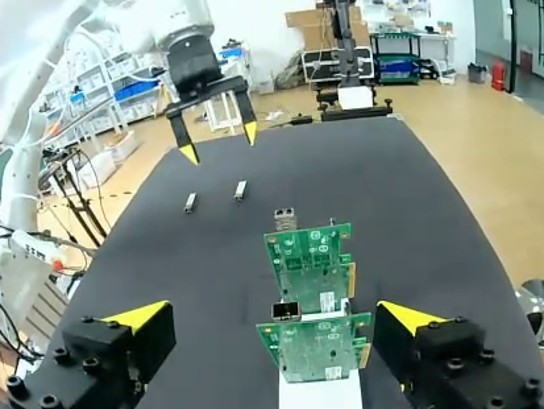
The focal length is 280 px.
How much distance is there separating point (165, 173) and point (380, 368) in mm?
636

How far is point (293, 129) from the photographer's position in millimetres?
707

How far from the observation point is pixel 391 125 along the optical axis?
0.632 m

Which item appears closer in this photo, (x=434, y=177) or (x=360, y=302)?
(x=360, y=302)

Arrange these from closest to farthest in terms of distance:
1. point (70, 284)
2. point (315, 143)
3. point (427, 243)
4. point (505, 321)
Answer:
point (505, 321)
point (427, 243)
point (315, 143)
point (70, 284)

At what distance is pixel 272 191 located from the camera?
51.0 cm

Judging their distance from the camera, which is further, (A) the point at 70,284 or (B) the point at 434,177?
(A) the point at 70,284

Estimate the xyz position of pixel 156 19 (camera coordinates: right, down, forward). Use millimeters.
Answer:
(-177, -278, 324)

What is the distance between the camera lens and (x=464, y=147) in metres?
1.812

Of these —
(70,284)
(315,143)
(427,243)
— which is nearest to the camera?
(427,243)

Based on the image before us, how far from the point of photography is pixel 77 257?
1.734 metres

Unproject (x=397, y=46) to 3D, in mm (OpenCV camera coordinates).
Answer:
(1734, -2242, 3184)

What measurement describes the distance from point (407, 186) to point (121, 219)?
58.1 centimetres

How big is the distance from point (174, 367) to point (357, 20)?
3605 millimetres

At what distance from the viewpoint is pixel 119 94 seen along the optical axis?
382.5cm

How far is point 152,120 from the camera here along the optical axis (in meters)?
4.261

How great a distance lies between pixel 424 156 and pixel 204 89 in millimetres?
437

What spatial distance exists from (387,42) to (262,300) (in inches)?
158.97

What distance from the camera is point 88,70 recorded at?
3.674 m

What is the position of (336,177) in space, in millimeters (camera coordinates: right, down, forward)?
(119, -50, 506)

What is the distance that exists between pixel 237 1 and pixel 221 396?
3.956 meters

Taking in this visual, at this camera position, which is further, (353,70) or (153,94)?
(153,94)

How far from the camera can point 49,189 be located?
3066 mm
